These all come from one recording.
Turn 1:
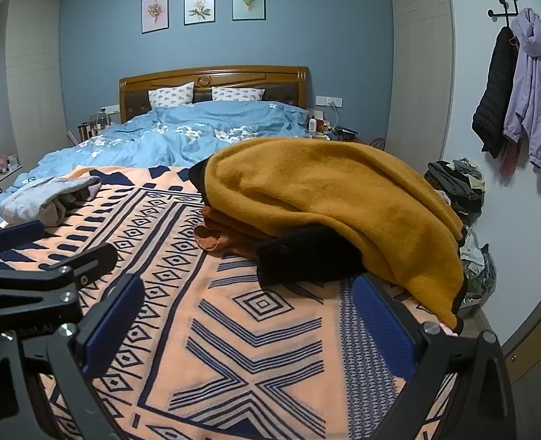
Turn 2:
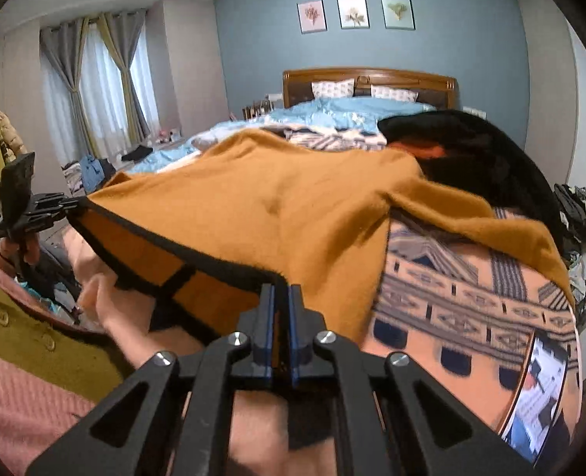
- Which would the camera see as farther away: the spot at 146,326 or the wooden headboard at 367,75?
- the wooden headboard at 367,75
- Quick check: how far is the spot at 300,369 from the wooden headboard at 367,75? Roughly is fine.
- approximately 2.5 m
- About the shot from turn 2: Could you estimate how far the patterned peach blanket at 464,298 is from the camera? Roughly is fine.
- approximately 0.2 m
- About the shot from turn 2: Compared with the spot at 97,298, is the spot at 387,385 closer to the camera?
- yes
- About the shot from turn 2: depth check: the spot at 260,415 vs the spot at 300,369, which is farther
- the spot at 260,415
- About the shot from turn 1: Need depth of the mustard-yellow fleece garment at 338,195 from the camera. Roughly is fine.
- approximately 0.3 m
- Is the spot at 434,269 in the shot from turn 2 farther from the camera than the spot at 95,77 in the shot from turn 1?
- no
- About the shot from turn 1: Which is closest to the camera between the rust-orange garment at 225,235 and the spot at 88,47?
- the rust-orange garment at 225,235
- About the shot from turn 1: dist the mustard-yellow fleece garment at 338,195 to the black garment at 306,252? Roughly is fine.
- approximately 0.1 m
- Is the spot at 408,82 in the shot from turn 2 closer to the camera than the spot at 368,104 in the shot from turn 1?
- yes
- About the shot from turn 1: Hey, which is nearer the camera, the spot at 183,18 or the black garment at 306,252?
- the black garment at 306,252
